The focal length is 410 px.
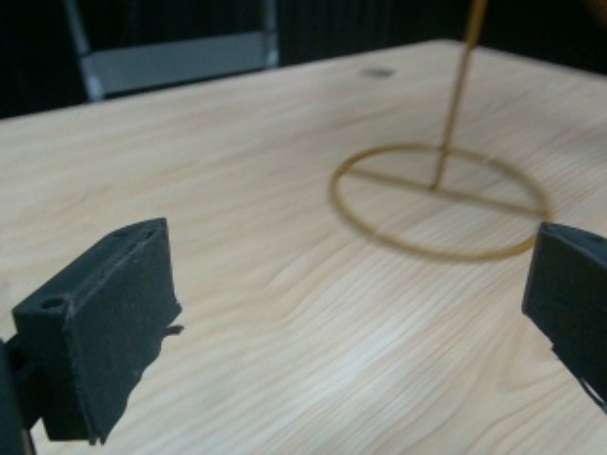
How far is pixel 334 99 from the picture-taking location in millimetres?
486

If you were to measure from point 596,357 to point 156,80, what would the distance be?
1.846m

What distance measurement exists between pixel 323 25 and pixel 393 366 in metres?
2.601

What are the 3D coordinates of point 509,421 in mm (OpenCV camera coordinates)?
(84, 80, 166)

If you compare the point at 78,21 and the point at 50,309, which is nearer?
the point at 50,309

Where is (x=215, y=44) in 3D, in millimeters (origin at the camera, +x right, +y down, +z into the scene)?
(-369, -768, 1728)

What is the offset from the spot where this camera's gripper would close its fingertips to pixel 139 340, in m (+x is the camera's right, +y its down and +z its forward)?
(-0.044, 0.014, -0.033)

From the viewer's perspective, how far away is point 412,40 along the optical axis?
5.083ft

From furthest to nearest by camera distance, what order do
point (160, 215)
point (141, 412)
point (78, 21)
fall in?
point (78, 21) > point (160, 215) > point (141, 412)

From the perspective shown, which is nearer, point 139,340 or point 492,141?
point 139,340

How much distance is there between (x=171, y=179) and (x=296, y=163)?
0.339 ft

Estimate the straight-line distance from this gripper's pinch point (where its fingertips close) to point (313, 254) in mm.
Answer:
142

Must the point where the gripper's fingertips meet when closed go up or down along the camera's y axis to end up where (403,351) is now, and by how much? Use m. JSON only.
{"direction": "down", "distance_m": 0.052}

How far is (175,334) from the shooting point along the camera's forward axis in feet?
0.672

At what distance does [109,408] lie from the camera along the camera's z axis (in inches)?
2.76

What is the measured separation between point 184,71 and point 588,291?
1.857 m

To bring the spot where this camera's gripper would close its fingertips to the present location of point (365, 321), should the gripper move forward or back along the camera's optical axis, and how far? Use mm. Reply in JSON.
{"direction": "forward", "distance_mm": 98}

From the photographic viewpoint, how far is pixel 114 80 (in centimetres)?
159.9

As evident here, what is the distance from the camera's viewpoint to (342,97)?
0.491 meters

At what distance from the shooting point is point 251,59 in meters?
1.845

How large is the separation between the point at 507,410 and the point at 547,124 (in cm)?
36.3

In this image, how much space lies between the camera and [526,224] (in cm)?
27.9

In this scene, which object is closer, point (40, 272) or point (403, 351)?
point (403, 351)

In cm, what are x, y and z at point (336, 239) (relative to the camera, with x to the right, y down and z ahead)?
(2.2, 0.8, 26.6)

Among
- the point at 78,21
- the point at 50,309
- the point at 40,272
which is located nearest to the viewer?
the point at 50,309

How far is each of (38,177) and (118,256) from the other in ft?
1.045

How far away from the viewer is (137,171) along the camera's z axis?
34.4cm
